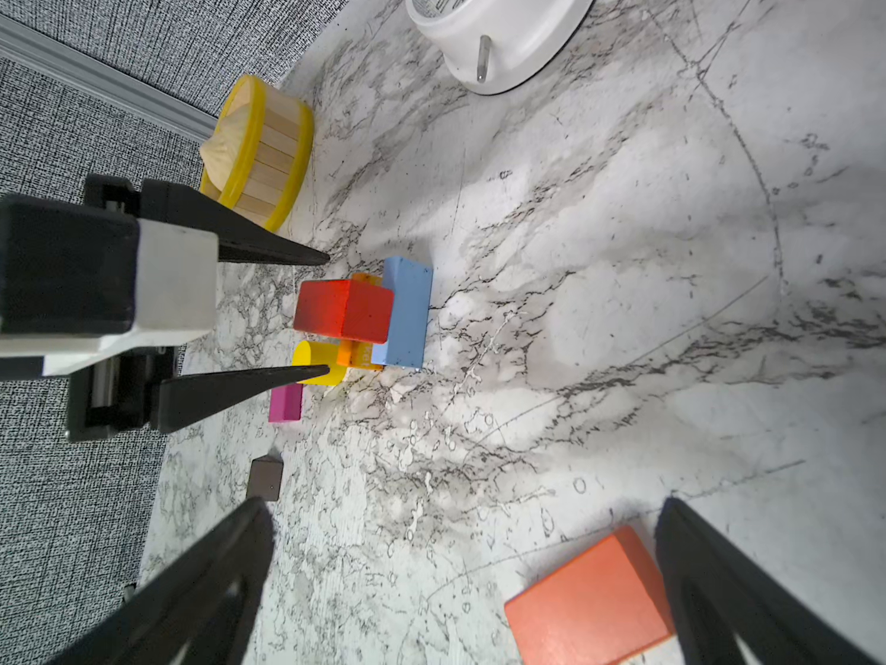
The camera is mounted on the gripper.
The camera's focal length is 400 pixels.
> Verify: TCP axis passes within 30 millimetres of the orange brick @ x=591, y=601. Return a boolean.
false
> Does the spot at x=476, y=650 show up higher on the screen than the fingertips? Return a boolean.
false
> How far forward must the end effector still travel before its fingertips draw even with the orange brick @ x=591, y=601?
approx. 0.018 metres
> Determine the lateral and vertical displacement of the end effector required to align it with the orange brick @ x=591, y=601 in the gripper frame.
right: 0.045 metres, down: 0.065 metres
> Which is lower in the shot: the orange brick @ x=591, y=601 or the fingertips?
the orange brick @ x=591, y=601
